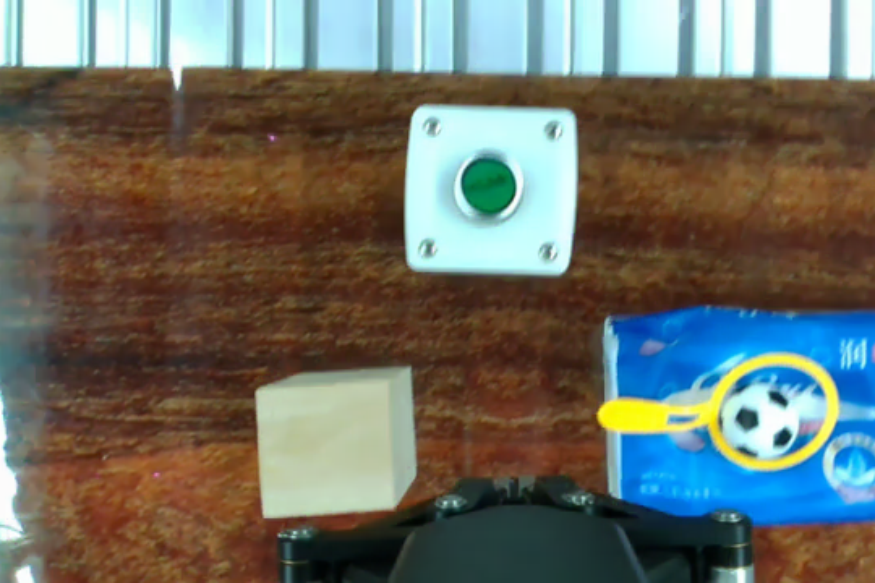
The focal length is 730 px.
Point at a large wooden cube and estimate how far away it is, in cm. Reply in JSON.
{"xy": [334, 441], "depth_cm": 31.1}
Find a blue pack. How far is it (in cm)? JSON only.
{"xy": [853, 365], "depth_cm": 30.9}
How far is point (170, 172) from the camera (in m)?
0.39
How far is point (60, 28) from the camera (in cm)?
38.1
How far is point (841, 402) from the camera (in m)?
0.31
